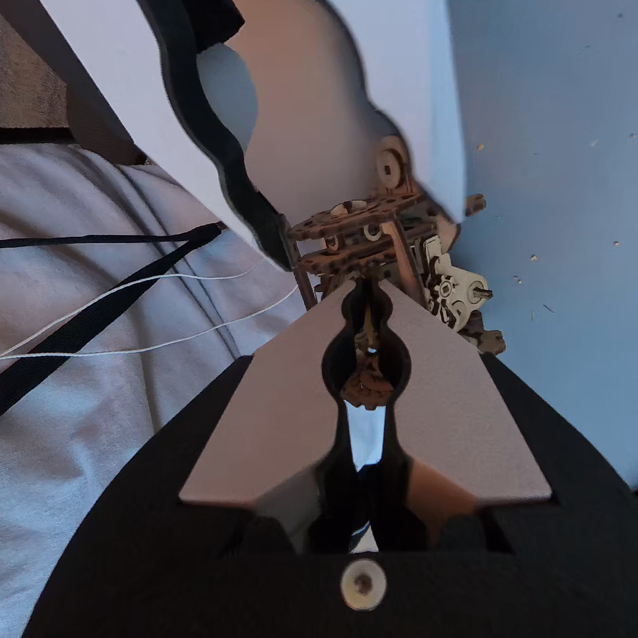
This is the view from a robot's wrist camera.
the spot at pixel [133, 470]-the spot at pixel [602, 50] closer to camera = spot at pixel [133, 470]
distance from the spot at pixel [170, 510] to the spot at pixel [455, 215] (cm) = 10.6
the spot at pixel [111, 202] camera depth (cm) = 29.1
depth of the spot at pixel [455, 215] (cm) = 11.8
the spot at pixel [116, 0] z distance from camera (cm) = 9.5
